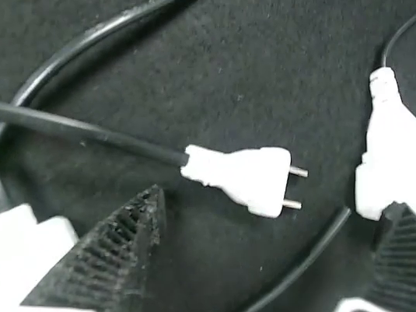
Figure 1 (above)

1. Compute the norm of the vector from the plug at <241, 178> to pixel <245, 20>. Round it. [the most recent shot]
About 6 cm.
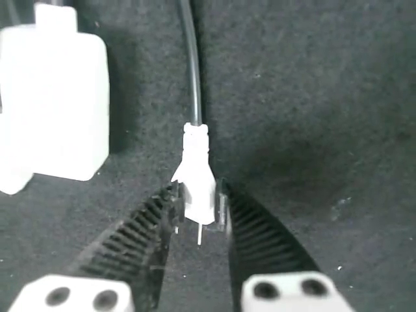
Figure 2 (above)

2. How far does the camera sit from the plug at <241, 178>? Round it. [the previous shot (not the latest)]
About 12 cm.
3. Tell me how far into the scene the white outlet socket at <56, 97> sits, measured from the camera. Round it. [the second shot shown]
About 9 cm.
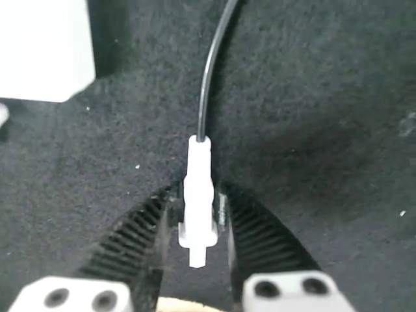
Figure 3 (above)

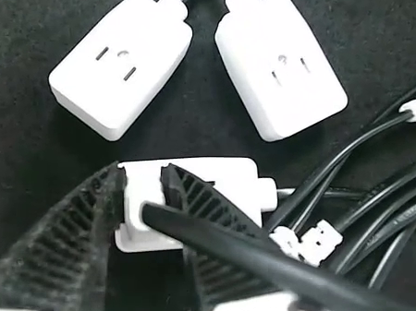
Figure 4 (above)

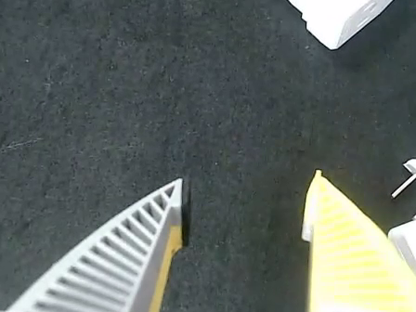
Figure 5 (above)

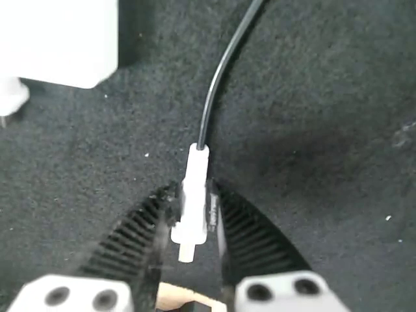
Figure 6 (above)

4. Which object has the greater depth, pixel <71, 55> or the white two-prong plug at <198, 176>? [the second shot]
The white two-prong plug at <198, 176>.
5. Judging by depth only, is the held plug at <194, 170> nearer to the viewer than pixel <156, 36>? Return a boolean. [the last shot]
False
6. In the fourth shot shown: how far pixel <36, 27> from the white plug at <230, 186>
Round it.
About 10 cm.
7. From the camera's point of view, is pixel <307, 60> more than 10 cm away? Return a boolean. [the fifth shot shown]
True
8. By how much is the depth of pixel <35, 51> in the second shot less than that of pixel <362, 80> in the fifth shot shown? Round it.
12 cm.
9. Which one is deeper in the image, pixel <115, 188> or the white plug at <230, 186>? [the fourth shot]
The white plug at <230, 186>.
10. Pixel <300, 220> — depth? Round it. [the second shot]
About 14 cm.
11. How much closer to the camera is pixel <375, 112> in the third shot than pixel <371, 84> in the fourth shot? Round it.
8 cm.
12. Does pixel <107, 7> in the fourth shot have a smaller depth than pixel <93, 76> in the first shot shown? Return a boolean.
False
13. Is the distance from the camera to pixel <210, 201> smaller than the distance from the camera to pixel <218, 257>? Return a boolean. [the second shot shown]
True
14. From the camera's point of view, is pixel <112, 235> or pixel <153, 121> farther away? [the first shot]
Pixel <153, 121>.
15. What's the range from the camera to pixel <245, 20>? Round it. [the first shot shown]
About 14 cm.
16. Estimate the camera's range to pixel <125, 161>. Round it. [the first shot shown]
About 12 cm.
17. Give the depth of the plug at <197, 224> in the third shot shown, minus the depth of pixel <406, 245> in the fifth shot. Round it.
-5 cm.
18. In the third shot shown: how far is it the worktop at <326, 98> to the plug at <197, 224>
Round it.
About 6 cm.
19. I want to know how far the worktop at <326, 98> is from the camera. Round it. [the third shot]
About 10 cm.
